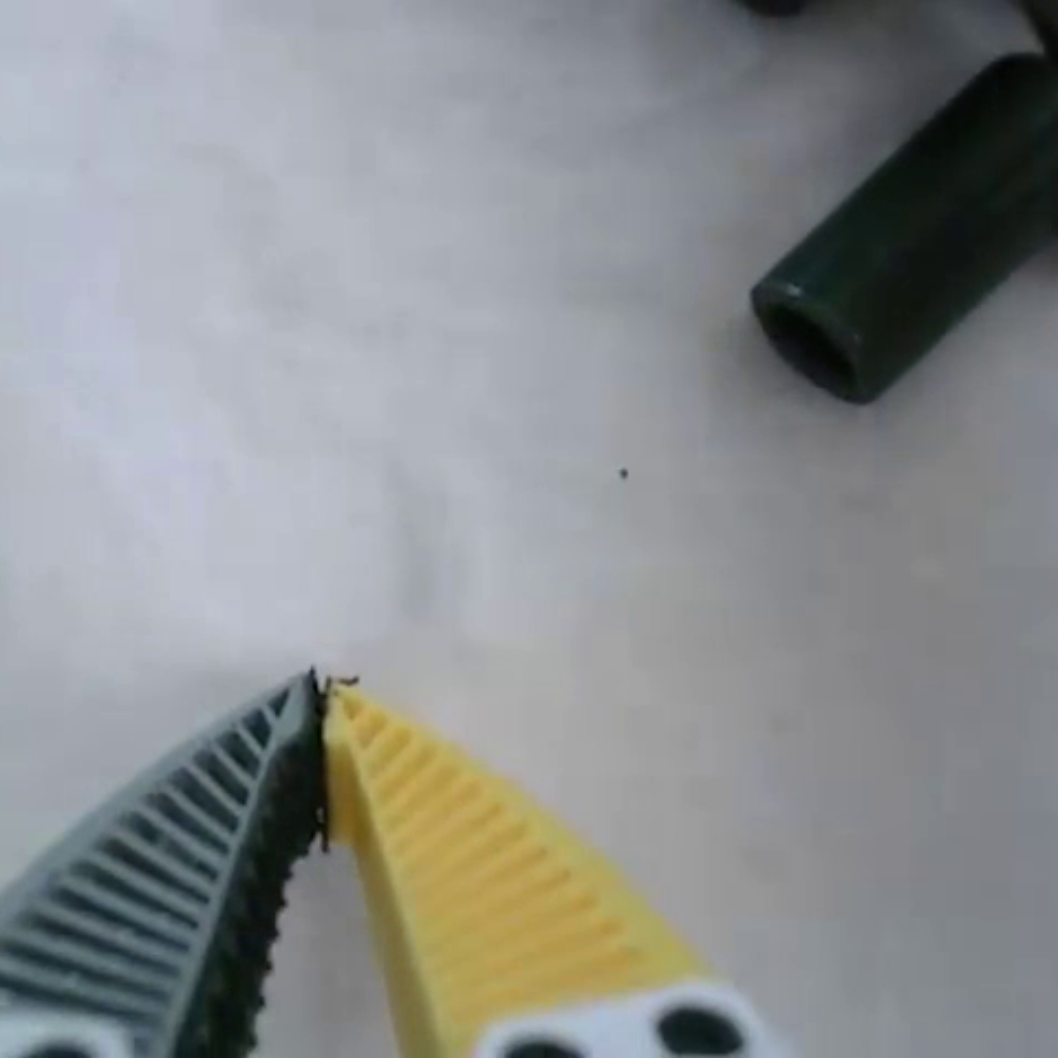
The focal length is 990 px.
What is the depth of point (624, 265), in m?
0.15
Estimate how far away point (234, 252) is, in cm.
15.1
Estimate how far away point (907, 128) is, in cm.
14.4
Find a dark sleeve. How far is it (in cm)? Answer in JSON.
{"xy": [922, 232], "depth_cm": 12.9}
